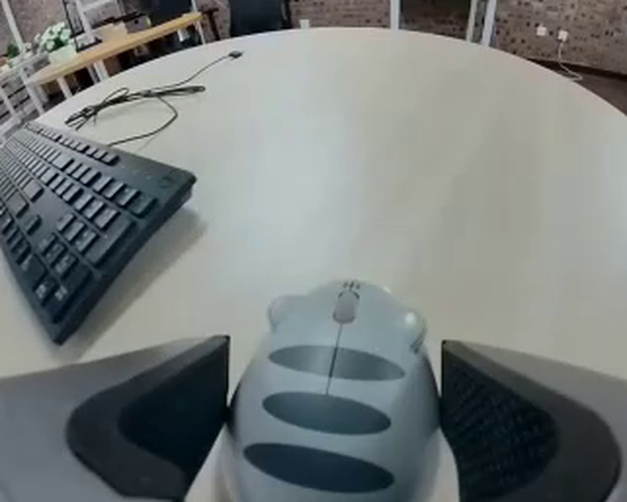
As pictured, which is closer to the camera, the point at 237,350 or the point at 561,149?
the point at 237,350

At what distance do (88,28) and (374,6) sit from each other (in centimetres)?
275.3

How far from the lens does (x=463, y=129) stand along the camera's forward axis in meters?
0.224

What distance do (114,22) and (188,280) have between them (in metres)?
1.776

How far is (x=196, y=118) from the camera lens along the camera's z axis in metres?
0.291

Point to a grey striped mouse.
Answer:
(333, 442)

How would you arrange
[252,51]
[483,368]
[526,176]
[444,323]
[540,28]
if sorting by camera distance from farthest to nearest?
1. [540,28]
2. [252,51]
3. [526,176]
4. [444,323]
5. [483,368]

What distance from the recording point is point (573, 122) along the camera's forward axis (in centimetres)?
22.1

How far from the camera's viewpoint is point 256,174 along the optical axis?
0.696ft

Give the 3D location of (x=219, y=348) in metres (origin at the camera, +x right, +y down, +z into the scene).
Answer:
(-0.029, 0.030, 0.089)

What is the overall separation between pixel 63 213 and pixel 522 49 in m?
3.284

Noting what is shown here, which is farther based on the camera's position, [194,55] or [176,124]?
[194,55]

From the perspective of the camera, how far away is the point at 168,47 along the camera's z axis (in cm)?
144.7

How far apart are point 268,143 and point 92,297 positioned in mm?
174

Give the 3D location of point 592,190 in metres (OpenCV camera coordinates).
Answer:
(0.210, -0.036, 0.162)

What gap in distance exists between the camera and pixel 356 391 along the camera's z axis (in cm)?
8.2

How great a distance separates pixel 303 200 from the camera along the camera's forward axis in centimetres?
19.0

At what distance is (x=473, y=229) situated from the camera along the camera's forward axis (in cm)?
15.8
